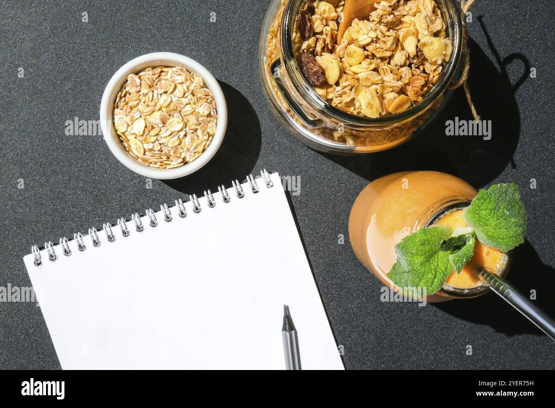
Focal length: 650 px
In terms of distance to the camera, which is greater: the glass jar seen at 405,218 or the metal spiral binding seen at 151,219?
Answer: Farther: the metal spiral binding
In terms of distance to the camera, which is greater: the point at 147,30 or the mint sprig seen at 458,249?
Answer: Farther: the point at 147,30
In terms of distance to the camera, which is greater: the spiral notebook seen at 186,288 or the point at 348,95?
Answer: Farther: the spiral notebook seen at 186,288
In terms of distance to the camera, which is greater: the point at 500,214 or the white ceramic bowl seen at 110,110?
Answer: Farther: the white ceramic bowl seen at 110,110
